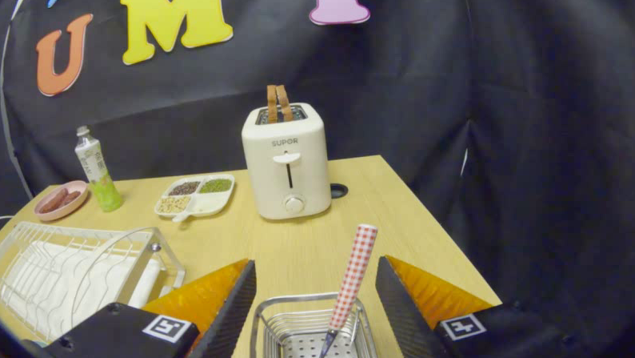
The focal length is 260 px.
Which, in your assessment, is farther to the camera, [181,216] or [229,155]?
[229,155]

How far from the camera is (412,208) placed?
0.439 meters

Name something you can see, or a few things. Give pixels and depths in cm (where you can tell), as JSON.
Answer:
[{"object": "red-and-white checked handle", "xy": [352, 284]}, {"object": "white wire dish rack", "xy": [64, 267]}, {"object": "cream toaster", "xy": [286, 168], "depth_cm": 36.8}, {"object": "small shiny wire-and-mesh metal basket", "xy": [272, 324]}, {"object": "light wooden table", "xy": [312, 252], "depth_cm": 35.6}]

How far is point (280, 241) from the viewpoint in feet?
1.259

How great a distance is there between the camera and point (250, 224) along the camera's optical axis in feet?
1.407

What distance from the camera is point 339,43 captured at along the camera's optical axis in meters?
0.591

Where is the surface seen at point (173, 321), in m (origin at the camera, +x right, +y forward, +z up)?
(-0.051, 0.067, -0.059)

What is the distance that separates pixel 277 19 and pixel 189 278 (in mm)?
679

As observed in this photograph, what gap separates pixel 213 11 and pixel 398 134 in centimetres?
67.2

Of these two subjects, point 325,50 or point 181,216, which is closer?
point 181,216

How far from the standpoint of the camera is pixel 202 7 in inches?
19.17

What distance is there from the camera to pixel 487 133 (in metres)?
0.653

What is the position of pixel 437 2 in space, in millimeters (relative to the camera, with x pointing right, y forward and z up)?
(364, 531, 601)

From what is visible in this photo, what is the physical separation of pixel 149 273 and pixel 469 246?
0.957 m

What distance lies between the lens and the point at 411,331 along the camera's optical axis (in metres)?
0.079

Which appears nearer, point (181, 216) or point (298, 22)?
point (181, 216)

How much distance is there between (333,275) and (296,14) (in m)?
0.675

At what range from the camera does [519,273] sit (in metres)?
0.523
